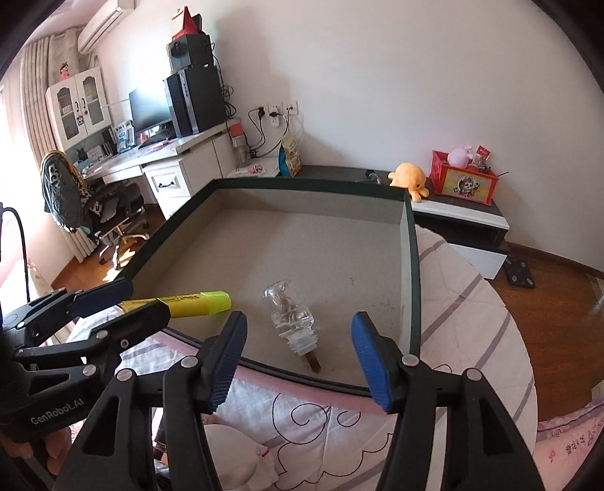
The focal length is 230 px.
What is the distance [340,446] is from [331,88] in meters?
1.305

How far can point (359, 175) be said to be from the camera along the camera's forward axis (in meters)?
1.121

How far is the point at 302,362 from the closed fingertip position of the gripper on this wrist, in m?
0.064

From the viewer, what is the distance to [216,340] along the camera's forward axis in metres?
0.087

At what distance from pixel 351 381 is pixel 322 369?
0.025 meters

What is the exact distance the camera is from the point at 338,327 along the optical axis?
7.61 inches

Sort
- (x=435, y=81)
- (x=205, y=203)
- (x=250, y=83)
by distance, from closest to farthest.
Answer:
(x=205, y=203), (x=435, y=81), (x=250, y=83)

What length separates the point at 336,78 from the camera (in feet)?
2.958

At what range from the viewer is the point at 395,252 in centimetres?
25.1

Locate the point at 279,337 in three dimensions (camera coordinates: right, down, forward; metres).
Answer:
(-0.016, 0.067, 0.193)

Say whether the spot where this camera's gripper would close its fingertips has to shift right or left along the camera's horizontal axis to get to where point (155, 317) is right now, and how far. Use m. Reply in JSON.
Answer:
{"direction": "left", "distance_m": 0.083}

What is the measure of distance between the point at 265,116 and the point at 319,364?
1.326 meters

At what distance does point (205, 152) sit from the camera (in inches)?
39.77

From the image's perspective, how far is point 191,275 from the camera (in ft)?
0.842

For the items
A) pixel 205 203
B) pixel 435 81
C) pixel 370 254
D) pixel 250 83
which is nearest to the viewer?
pixel 370 254

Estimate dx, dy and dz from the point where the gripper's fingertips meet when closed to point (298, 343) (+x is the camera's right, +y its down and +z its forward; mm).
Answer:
(-1, 23, 28)

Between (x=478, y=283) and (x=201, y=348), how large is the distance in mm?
270

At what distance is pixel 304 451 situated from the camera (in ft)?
0.403

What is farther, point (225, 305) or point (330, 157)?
point (330, 157)

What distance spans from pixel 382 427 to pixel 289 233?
0.239m

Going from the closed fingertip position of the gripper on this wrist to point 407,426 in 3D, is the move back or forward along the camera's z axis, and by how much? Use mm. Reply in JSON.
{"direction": "back", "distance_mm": 83}

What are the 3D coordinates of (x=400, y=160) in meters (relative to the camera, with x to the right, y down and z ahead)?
(0.560, -0.535, 1.104)

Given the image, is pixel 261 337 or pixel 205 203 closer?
pixel 261 337

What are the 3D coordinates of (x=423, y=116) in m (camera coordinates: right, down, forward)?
(0.638, -0.721, 0.887)

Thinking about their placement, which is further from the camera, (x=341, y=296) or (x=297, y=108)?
(x=297, y=108)

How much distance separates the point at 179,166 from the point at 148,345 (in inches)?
36.71

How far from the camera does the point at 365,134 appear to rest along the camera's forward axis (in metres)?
1.070
